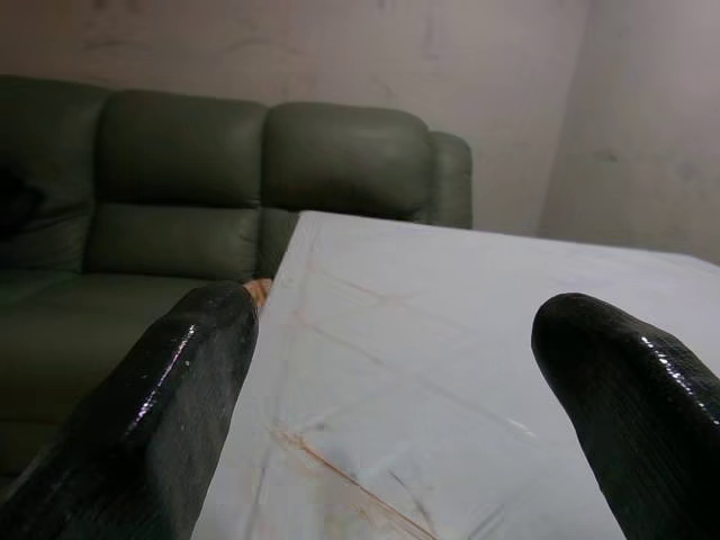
**Question:** At what distance from the camera does the surface at [18, 488] appear? Roughly is fine.
**Answer:** ~5 centimeters

**Question:** Give the depth of the surface at [586, 412] relative to the camera. Roughly is fine.
**Answer:** ~8 centimeters

**Question:** How far apart are the surface at [167, 335] and the surface at [18, 488] in real space, point to point? Roughly is fine.
**Answer:** ~3 centimeters

**Question:** Quick one: depth of the surface at [322, 322]? Roughly is fine.
**Answer:** ~42 centimeters

